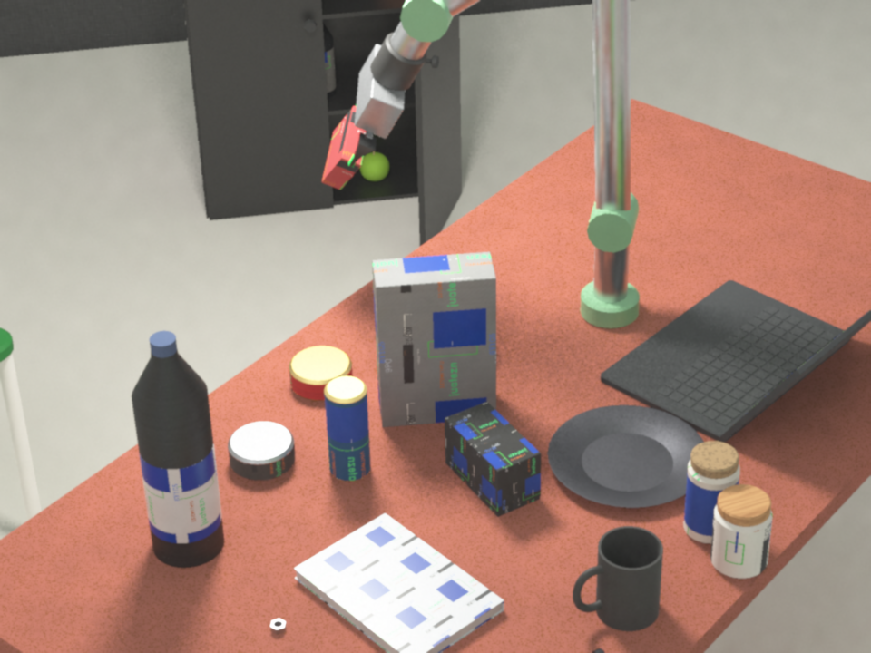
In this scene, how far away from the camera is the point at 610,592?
2.20m

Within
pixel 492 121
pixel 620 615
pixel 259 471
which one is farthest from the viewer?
pixel 492 121

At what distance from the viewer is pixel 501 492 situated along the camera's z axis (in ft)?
7.77

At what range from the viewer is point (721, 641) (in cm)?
334.0

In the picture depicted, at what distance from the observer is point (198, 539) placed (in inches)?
90.71

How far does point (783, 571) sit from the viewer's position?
11.414 ft

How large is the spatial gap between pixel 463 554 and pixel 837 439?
1.742 ft

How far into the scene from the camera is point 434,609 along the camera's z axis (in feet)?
7.34

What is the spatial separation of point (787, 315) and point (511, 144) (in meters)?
2.09

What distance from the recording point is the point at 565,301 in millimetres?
2763

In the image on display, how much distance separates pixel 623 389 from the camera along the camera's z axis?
258.0 cm

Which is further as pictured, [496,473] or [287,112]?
[287,112]

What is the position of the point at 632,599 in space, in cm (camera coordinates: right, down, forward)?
(22.5, 31.0, 219.3)

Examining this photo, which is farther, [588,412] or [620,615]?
[588,412]

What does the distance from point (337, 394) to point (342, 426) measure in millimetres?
44

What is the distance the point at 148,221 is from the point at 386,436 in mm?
2080

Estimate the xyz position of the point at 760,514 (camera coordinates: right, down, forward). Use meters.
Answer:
(0.377, 0.218, 2.237)
